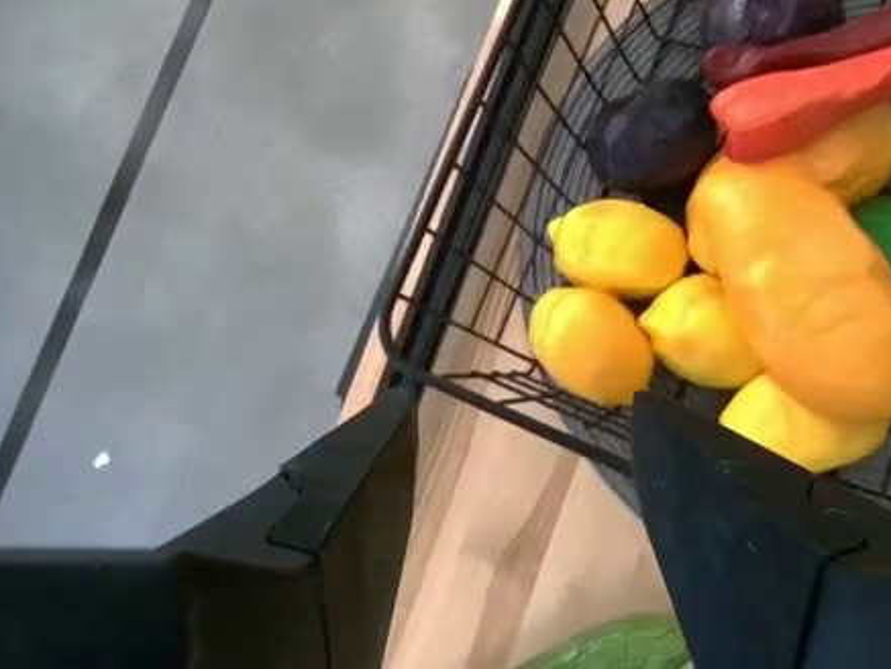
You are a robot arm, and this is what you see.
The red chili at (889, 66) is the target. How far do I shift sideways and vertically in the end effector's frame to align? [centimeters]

The alignment correction needed for the red chili at (889, 66) in the gripper's frame is 15.6 cm to the right and 5.7 cm up.

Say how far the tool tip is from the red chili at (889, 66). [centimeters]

The fingertips are 24.9 cm from the red chili at (889, 66).

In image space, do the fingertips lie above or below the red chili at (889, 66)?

The fingertips appear below the red chili at (889, 66) in the photo.

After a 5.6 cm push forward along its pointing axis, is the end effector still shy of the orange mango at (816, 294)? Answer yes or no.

yes

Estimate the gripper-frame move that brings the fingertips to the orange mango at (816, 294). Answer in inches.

In the end effector's own frame, reaching the orange mango at (816, 294) takes a move of 4.6 in to the right, 0.9 in down and 5.3 in forward.

